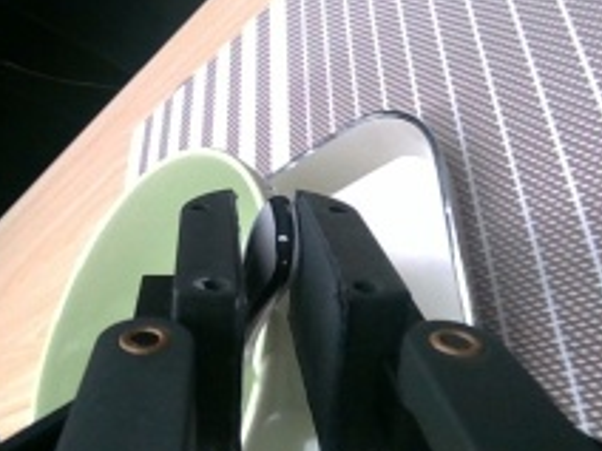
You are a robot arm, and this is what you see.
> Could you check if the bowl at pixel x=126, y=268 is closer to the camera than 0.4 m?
Yes.
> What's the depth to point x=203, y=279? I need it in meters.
0.079 m.
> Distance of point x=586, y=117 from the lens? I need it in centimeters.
17.5 cm.
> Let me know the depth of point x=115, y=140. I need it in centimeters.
43.1 cm.
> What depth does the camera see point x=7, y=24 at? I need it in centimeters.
135.9 cm.
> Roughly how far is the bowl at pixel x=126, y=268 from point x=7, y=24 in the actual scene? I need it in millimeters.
1402 mm.
